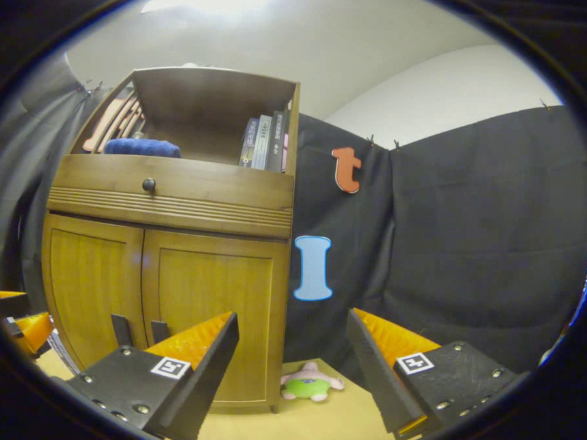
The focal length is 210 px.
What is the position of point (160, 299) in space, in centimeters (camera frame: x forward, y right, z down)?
(29.7, -24.3, 16.2)

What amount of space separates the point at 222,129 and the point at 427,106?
1.154 meters

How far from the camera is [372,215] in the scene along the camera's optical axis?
1.006m

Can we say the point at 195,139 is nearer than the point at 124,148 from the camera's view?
No

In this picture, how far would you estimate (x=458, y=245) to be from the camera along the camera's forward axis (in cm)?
62.8

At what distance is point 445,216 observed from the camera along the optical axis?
27.79 inches

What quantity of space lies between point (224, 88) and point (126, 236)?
683mm

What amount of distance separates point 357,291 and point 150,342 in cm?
92.0

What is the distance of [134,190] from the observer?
1.038ft

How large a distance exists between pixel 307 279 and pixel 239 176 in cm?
63.4

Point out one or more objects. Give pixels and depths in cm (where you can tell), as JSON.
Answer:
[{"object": "black cloth wall", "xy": [459, 249], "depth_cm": 61.8}, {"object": "yellow bench", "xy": [321, 425]}]

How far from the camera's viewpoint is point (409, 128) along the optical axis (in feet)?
3.292

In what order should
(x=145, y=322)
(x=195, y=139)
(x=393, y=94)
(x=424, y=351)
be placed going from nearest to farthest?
(x=424, y=351) → (x=145, y=322) → (x=195, y=139) → (x=393, y=94)

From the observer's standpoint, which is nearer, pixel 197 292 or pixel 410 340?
pixel 410 340

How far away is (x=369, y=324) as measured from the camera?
10.8cm

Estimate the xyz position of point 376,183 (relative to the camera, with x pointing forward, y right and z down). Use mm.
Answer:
(1050, 450, -227)

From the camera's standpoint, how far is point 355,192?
1017 millimetres

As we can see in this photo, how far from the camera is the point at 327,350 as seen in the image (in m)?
0.841
